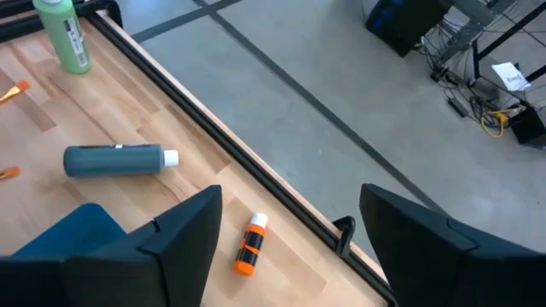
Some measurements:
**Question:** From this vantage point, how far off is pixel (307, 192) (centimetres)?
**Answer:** 156.9 centimetres, roughly.

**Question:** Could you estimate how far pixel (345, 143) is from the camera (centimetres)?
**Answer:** Around 183.2 centimetres.

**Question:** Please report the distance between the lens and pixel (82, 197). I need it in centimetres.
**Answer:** Looks like 43.5 centimetres.

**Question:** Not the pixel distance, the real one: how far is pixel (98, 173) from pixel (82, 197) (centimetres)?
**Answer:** I'd say 4.5 centimetres.

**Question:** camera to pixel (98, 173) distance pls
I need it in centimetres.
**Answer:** Somewhere near 43.6 centimetres.

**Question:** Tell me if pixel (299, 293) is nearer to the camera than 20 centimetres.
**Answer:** no

